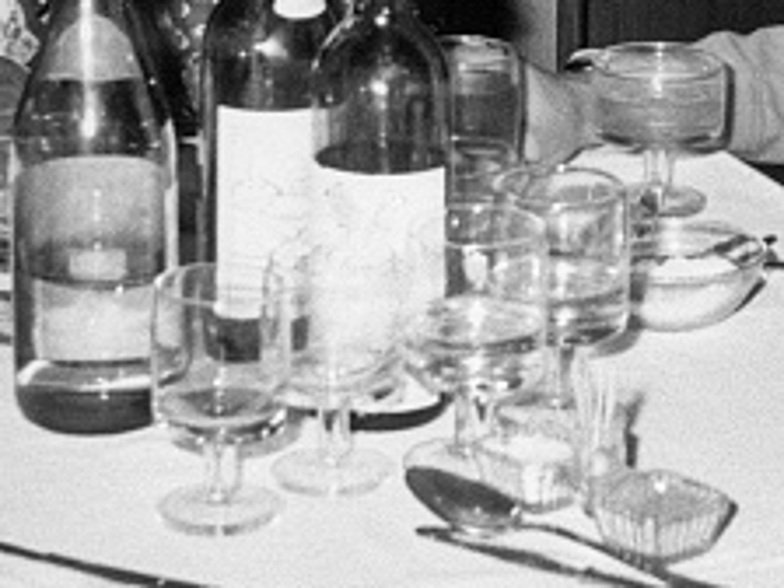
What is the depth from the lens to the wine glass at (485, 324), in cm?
199.3
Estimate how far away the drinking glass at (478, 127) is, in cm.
232.8
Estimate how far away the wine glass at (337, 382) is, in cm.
198.4
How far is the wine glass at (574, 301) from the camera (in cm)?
207.3
